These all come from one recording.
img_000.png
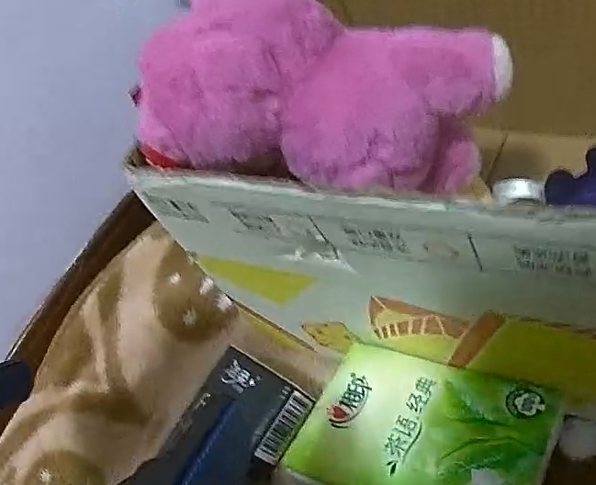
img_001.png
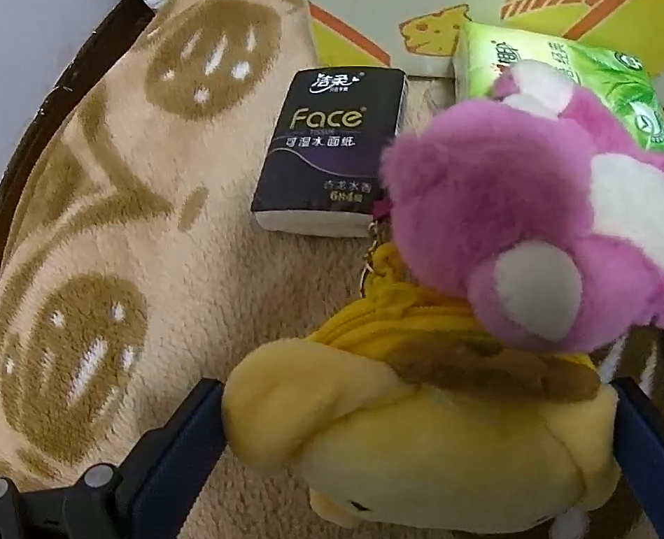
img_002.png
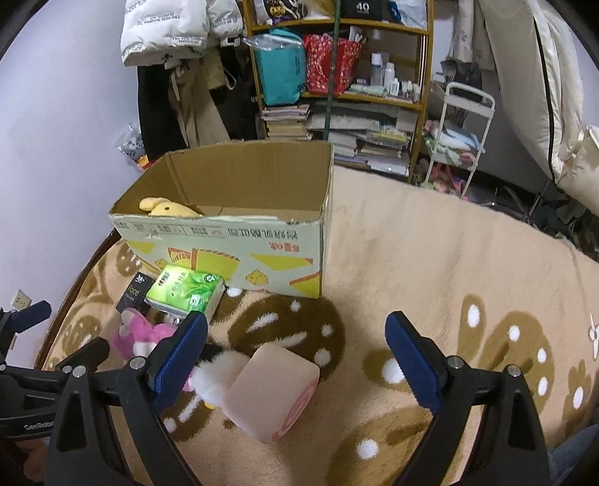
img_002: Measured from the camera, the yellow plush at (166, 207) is 0.26 metres away.
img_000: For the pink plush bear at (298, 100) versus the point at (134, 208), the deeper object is the point at (134, 208).
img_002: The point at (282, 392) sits 0.15 metres from the camera.
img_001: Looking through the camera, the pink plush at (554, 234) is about 0.07 metres away.
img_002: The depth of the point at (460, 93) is 0.51 metres.
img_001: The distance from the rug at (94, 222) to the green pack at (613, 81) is 0.23 metres.
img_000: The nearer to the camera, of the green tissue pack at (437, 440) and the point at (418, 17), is the green tissue pack at (437, 440).
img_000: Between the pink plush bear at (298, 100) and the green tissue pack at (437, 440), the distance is 0.10 metres.
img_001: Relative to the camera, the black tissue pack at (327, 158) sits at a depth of 0.14 metres.
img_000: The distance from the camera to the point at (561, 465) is 0.16 metres.
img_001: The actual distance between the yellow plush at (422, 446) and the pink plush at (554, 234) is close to 0.05 metres.
